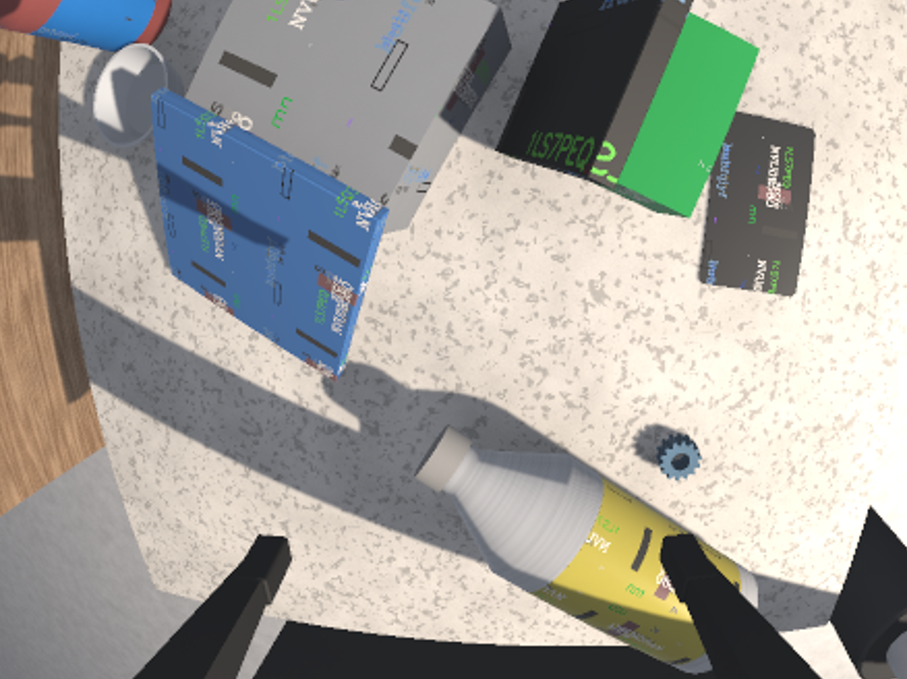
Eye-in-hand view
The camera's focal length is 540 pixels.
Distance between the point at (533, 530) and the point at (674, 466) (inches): 3.6 inches
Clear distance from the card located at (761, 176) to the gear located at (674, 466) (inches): 3.1 inches
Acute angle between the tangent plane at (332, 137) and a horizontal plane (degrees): 0 degrees
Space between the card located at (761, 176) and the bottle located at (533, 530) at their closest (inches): 4.1 inches
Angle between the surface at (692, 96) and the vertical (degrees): 90 degrees
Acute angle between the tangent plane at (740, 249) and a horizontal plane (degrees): 0 degrees
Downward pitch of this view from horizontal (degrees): 72 degrees
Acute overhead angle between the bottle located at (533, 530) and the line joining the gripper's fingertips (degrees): 34 degrees
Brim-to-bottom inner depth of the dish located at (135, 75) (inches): 0.8 inches
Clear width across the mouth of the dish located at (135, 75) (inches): 2.2 inches
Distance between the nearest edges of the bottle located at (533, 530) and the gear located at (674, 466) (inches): 0.7 inches
